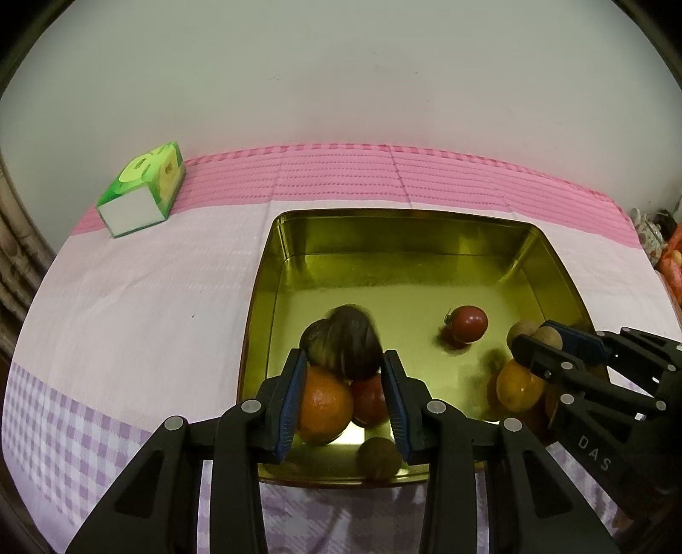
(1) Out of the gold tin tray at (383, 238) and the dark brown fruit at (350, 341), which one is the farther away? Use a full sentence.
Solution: Between the gold tin tray at (383, 238) and the dark brown fruit at (350, 341), the object deeper in the scene is the gold tin tray.
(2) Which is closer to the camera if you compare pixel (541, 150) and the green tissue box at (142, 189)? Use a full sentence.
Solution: Of pixel (541, 150) and the green tissue box at (142, 189), the shallower in depth is the green tissue box at (142, 189).
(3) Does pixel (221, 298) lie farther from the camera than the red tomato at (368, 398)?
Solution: Yes
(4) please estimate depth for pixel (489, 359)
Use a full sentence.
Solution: In this image, the depth of pixel (489, 359) is roughly 16.9 centimeters.
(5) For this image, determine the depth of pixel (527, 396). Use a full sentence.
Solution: Relative to the camera, pixel (527, 396) sits at a depth of 12.5 centimeters.
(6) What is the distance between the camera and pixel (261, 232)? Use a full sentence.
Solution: Pixel (261, 232) is at a depth of 24.7 centimeters.
